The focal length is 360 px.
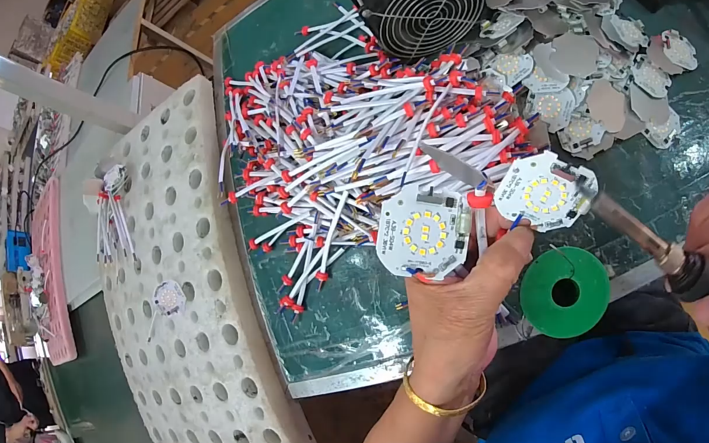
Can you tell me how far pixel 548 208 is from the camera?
0.165 metres

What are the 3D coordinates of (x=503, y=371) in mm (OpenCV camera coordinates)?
(170, 188, 381)

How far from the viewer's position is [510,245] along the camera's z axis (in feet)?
0.567

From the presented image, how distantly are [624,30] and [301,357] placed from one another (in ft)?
1.680

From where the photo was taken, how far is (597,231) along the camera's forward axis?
274mm

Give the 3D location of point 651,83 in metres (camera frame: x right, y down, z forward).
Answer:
(0.292, -0.135, 0.245)

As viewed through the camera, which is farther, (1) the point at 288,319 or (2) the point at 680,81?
(1) the point at 288,319

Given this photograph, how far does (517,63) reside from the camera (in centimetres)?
29.5

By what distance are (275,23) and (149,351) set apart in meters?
0.553

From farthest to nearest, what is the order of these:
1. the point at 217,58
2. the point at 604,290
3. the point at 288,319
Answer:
the point at 217,58
the point at 288,319
the point at 604,290

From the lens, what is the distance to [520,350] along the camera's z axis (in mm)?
375

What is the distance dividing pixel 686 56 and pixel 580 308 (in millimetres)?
301

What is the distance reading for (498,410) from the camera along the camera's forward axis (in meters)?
0.384

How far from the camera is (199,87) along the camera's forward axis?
0.490m

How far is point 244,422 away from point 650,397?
443 mm

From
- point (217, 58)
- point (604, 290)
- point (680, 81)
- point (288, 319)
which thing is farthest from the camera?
point (217, 58)

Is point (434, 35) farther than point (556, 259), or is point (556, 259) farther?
point (434, 35)

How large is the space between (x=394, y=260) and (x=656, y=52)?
1.138ft

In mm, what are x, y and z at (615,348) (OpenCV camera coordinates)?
(271, 150, 294)

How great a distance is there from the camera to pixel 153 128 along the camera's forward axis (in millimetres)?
527

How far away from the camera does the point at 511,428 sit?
0.268 m

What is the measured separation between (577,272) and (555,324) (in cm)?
4.2
